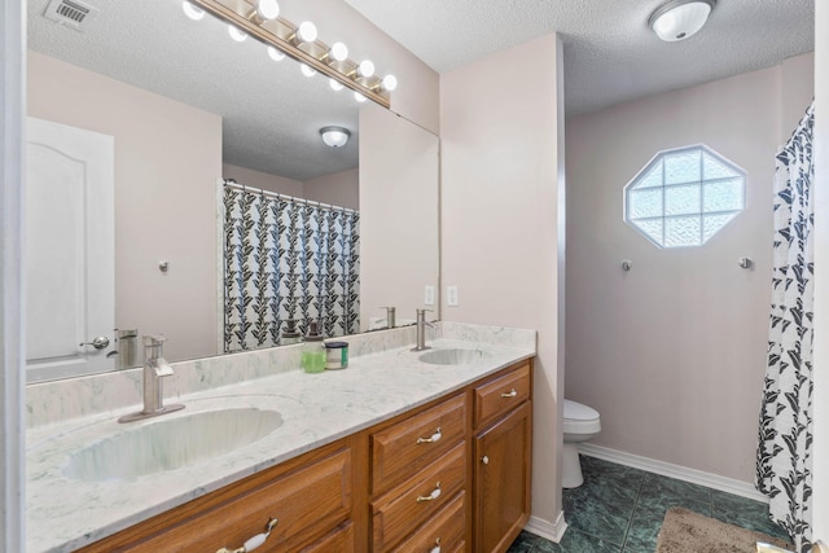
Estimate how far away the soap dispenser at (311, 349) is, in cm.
144.4
